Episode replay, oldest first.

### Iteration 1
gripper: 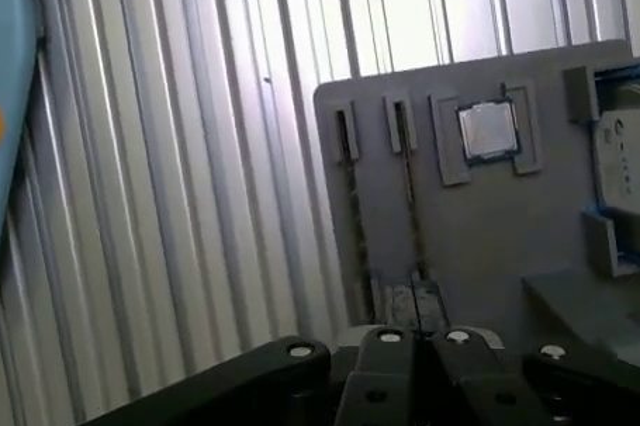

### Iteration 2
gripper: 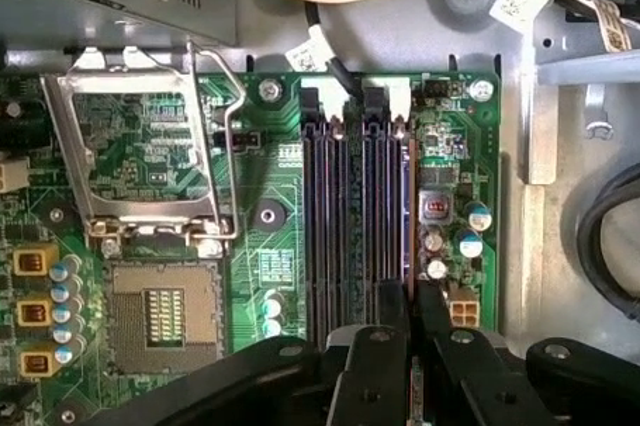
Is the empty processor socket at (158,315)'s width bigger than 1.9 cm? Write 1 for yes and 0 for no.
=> 1
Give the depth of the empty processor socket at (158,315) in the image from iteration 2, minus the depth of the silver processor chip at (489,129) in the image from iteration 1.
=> -14.6 cm
